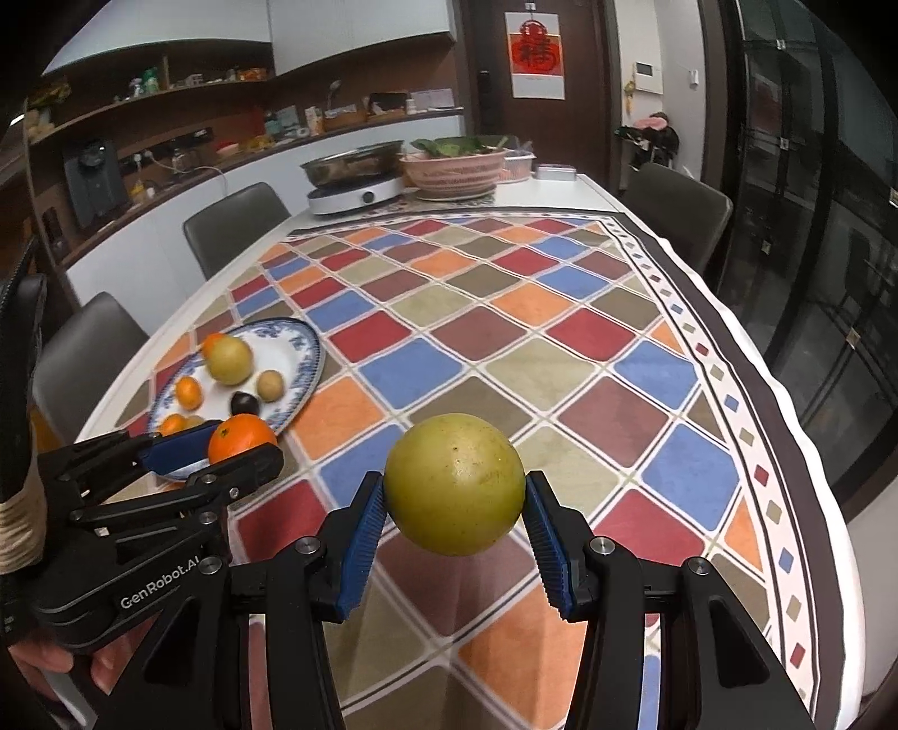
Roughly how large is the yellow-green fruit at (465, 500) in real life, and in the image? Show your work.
Physical span ≈ 4.5 cm
Opposite edges: (410, 428), (496, 540)
Apparent span = √((496 − 410)² + (540 − 428)²) = 141 px
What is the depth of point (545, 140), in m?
1.773
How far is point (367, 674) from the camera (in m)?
0.127
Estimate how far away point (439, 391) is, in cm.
26.9
